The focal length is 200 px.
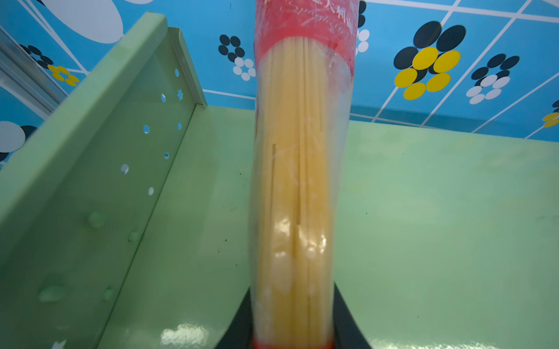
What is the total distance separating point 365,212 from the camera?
161 millimetres

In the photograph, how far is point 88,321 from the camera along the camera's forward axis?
0.101 meters

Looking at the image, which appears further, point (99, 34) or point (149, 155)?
point (99, 34)

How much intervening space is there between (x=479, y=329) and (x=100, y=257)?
23.1 cm

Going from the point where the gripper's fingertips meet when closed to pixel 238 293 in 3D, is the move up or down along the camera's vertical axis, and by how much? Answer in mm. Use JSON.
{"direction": "down", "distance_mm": 28}

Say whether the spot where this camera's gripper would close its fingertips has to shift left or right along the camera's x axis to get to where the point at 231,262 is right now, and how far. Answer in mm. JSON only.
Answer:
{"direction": "left", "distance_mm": 41}

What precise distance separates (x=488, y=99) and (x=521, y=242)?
28.6cm

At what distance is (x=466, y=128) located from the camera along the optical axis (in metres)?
0.396

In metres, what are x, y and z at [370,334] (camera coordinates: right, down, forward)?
(0.048, 0.099, 0.120)

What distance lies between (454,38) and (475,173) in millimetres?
188

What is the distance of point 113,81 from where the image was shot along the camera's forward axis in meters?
0.094

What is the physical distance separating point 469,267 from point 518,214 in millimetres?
80

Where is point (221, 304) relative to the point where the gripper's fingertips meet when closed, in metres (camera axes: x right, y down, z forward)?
(-0.043, 0.032, 0.027)

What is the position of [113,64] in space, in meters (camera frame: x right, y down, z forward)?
(-0.091, -0.046, 0.099)

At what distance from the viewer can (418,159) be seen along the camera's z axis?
19.5 centimetres

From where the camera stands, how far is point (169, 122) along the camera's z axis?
0.524 ft

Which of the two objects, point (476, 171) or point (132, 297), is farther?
point (476, 171)

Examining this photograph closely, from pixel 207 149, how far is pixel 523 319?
0.859ft

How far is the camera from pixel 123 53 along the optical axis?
10.4cm

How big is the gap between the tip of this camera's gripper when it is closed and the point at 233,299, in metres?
0.055

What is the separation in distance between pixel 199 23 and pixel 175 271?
0.929 ft

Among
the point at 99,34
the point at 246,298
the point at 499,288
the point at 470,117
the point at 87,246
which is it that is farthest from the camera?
the point at 470,117

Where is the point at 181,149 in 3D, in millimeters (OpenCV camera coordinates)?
(-100, -11, 177)

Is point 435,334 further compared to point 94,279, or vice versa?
point 435,334

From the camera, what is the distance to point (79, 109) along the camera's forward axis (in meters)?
0.083

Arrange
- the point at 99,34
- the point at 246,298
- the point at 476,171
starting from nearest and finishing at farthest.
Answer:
the point at 246,298, the point at 476,171, the point at 99,34

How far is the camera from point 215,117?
199mm
